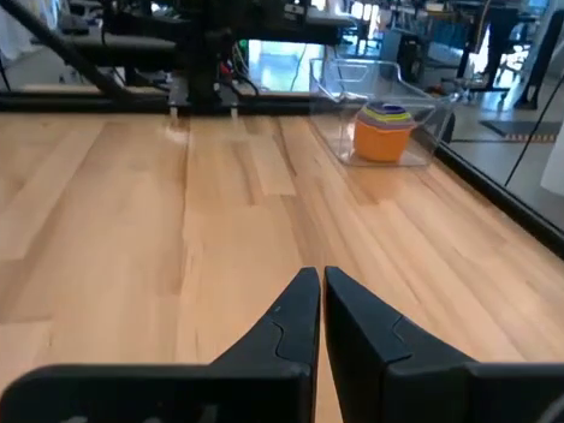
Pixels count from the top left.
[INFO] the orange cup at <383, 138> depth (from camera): 55.7 cm
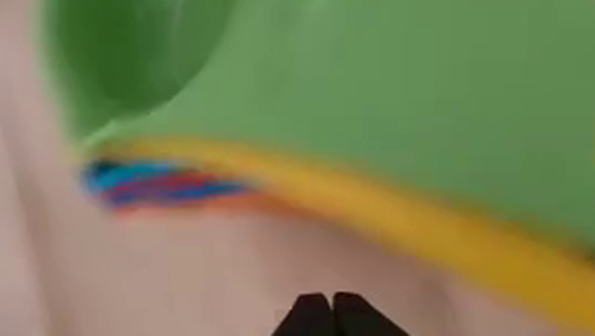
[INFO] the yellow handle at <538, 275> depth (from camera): 10.2 cm
